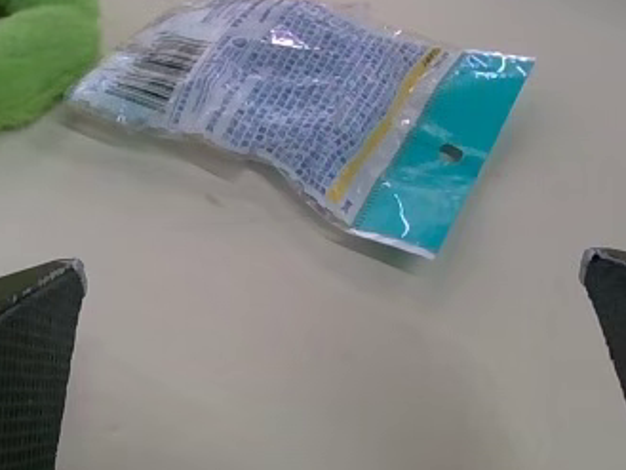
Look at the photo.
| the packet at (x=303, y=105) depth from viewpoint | 182mm |
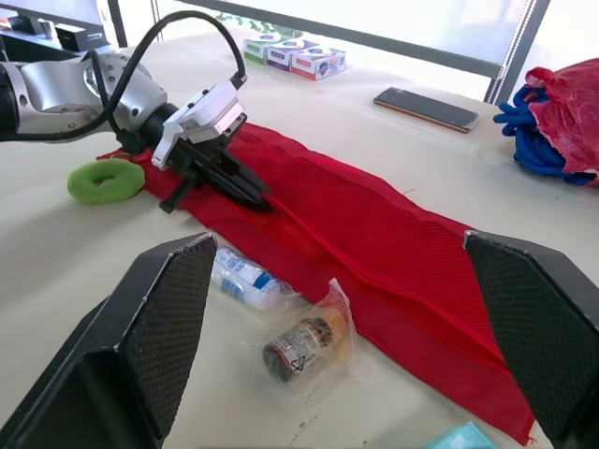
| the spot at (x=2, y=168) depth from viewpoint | 406mm |
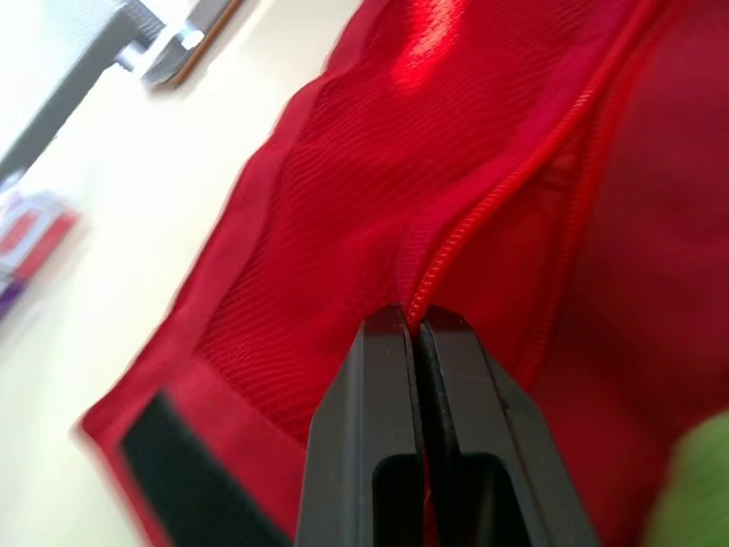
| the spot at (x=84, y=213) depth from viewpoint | 308mm |
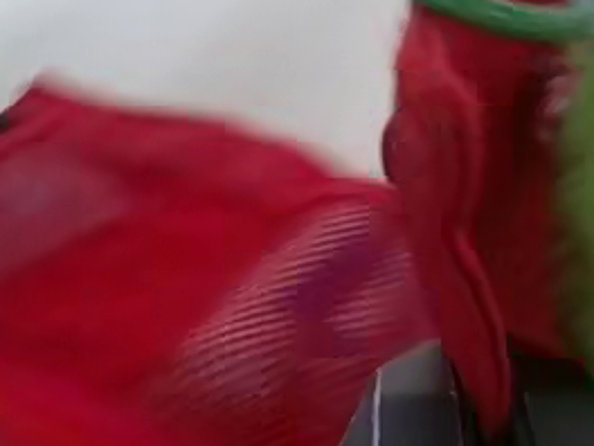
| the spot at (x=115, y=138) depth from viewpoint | 357mm |
